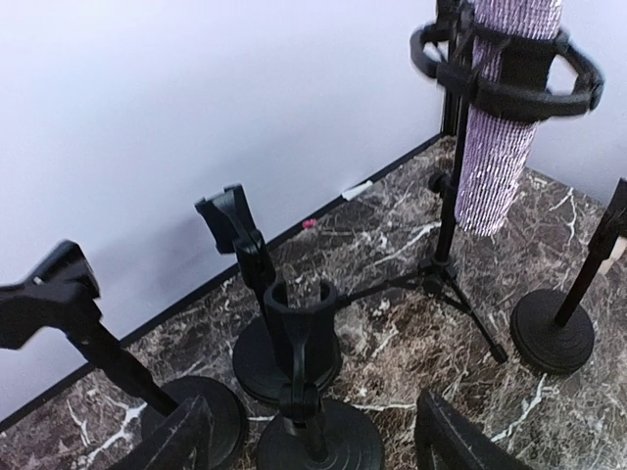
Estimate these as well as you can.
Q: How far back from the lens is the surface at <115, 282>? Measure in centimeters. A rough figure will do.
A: 35cm
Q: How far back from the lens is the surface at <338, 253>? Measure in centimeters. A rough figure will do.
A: 44cm
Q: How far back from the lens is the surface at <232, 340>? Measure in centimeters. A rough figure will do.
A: 36cm
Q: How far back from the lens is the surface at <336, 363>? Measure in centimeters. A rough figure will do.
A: 31cm
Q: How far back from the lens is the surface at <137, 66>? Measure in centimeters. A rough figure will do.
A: 26cm
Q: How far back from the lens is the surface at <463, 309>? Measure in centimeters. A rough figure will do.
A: 32cm
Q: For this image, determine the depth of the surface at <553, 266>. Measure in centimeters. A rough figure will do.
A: 37cm
